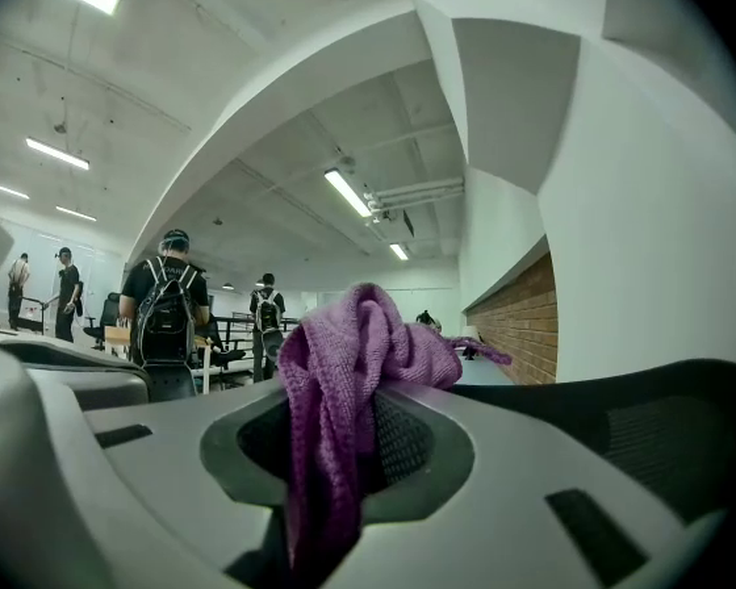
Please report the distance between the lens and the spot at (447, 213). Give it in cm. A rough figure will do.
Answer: Approximately 321 cm.
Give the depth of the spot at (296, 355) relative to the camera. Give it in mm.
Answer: 97 mm, roughly.
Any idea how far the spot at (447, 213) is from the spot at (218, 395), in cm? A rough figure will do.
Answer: It's about 373 cm.
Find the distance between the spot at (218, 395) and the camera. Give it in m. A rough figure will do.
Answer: About 0.07 m from the camera.
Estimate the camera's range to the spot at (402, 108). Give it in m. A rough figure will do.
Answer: 1.56 m.
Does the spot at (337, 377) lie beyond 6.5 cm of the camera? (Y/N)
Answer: Y
